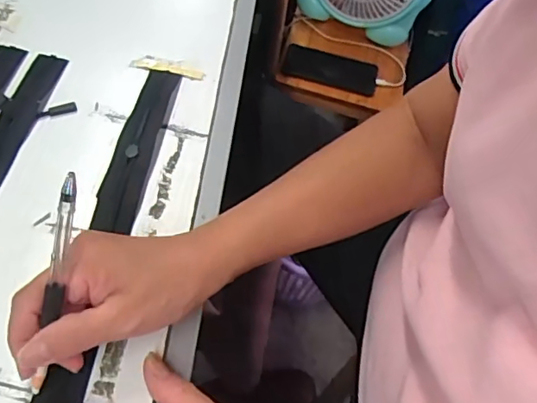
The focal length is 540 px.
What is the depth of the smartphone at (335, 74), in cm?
98.3
